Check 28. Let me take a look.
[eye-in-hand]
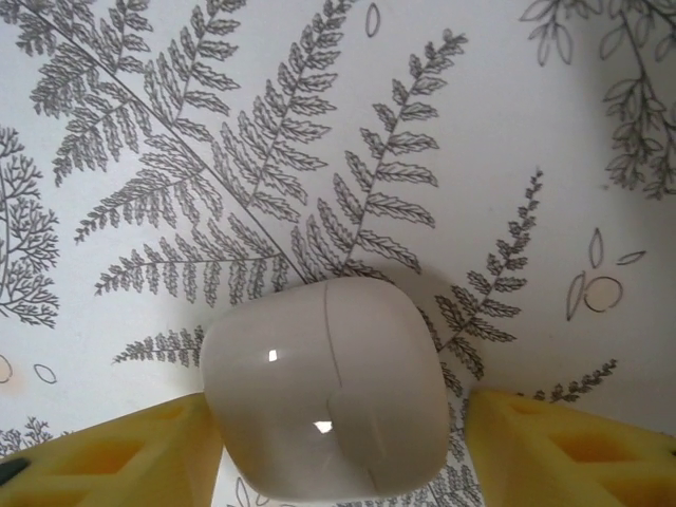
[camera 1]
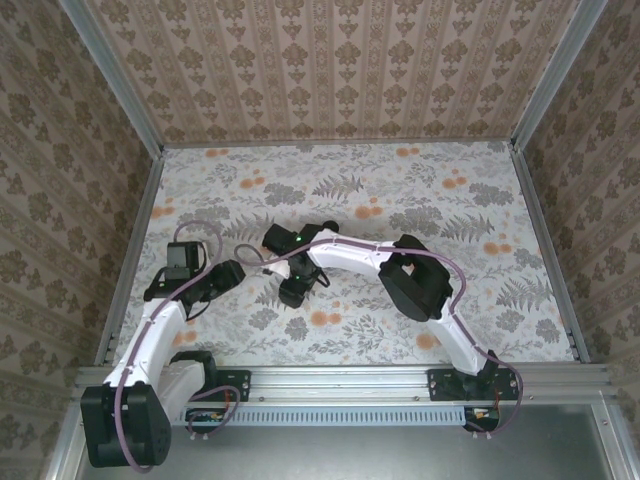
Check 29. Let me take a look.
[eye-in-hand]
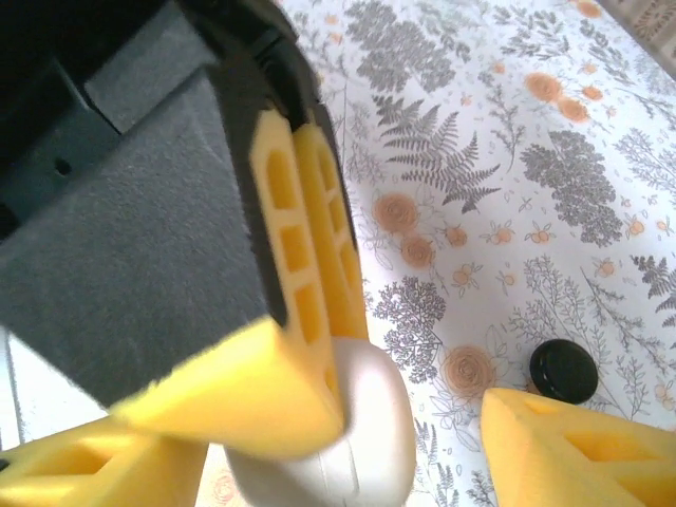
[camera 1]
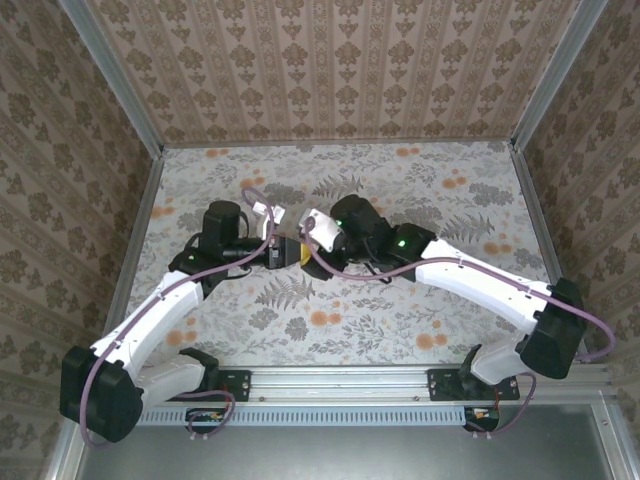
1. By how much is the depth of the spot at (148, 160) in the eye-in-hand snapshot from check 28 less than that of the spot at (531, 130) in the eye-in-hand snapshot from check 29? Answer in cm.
33.8cm
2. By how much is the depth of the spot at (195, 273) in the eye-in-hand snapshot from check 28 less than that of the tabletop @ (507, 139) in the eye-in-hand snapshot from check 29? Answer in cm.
32.5cm
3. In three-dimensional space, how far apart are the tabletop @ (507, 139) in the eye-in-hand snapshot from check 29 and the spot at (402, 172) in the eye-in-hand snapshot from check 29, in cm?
12.1cm
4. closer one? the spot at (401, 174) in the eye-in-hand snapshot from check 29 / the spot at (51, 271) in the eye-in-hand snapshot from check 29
the spot at (51, 271) in the eye-in-hand snapshot from check 29
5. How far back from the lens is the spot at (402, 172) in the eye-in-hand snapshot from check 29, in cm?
39.0cm
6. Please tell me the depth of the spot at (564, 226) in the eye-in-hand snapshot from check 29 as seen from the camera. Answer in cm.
37.8cm
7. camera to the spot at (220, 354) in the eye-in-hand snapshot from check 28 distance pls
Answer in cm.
7.8cm
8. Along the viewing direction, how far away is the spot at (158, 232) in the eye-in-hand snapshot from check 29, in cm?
5.9cm
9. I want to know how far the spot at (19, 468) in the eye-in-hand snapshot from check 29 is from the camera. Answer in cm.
6.2cm
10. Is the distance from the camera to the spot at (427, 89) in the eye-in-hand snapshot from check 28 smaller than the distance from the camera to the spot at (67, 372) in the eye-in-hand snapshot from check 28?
yep
